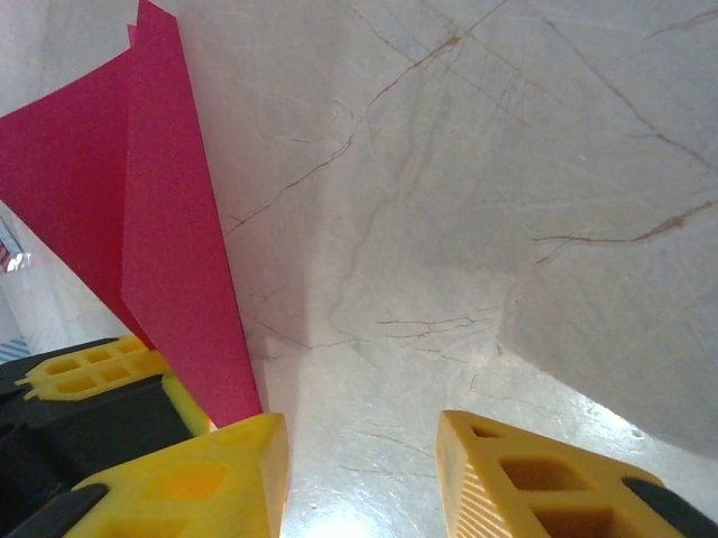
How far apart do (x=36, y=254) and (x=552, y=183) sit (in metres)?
0.417

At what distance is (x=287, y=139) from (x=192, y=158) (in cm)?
4.6

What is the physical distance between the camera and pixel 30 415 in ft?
0.417

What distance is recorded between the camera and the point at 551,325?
9.6 centimetres

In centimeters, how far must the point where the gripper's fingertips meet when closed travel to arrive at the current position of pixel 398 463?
6.0

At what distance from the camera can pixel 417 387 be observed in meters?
0.128

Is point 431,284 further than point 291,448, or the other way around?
point 291,448

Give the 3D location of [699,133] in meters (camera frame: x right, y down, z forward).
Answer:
(0.055, -0.022, 0.070)

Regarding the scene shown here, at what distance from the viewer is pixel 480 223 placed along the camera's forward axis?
0.099m

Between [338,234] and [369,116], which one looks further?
[338,234]

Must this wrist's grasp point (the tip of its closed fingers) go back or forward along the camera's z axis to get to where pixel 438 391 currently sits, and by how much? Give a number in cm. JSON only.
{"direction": "forward", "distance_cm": 3.0}

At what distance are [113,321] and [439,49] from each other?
278mm

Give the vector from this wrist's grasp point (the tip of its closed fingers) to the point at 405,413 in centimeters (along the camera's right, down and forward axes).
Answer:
(1.4, 0.9, 4.2)

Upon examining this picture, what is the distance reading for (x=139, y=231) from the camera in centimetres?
14.2

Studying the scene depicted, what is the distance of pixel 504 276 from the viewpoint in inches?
3.91

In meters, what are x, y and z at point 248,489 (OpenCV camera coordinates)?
(-0.016, 0.033, 0.066)

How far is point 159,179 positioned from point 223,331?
62 mm

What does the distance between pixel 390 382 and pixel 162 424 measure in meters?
0.079

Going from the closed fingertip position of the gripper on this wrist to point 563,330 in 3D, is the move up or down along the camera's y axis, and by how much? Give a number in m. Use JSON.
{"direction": "up", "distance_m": 0.022}

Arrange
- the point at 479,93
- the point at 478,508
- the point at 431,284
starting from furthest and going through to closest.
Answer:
the point at 431,284 > the point at 479,93 > the point at 478,508

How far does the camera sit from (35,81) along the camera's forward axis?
0.246 m

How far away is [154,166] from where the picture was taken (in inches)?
5.69

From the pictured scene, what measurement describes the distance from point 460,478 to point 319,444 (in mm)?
108

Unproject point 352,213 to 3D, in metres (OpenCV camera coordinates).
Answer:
(0.000, -0.016, 0.123)

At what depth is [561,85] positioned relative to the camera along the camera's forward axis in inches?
3.15

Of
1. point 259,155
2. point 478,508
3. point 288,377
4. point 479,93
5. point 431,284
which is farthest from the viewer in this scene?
point 288,377
